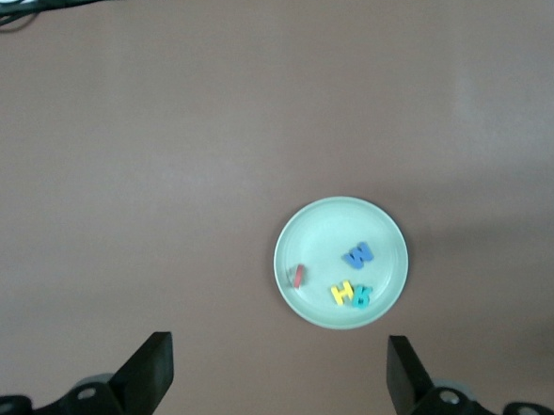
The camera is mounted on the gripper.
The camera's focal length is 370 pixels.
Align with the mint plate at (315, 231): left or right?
Right
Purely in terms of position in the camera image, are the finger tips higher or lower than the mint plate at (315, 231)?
Lower
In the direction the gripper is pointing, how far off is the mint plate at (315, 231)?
398 millimetres
